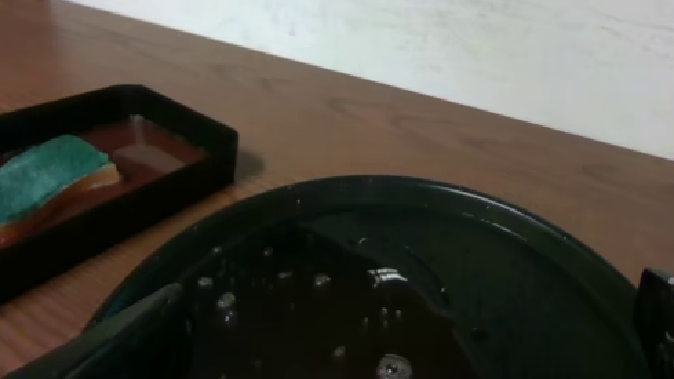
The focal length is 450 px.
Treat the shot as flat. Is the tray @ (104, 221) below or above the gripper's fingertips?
Above.
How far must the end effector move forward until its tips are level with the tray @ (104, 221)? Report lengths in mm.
Roughly 192 mm.
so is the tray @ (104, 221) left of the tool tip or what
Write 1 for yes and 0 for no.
1
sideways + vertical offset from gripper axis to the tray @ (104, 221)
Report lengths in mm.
213 mm left, 106 mm down.
